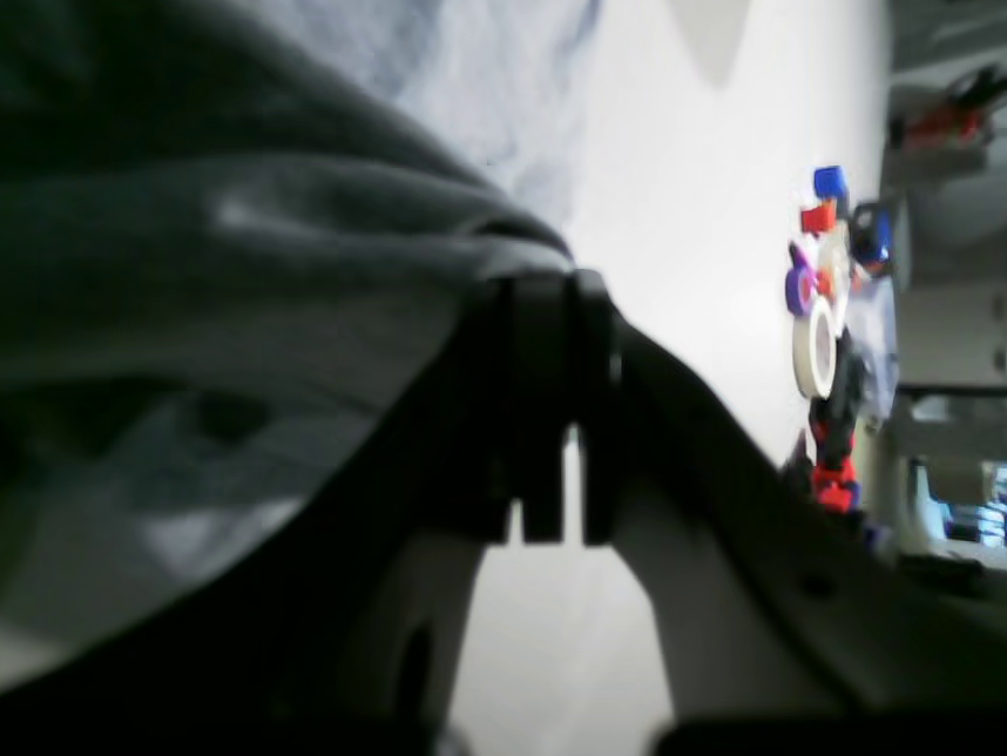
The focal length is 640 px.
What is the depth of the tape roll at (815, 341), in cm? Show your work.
True size ~ 11.2 cm
Edges: (814, 302), (814, 397)
Size in pixels = 397 - 302 = 95 px
Depth = focal length * true size / size in pixels = 640 * 11.2 / 95 = 75.5 cm
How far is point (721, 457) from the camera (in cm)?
7.3
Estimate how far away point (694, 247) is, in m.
0.507
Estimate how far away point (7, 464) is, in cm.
13.7
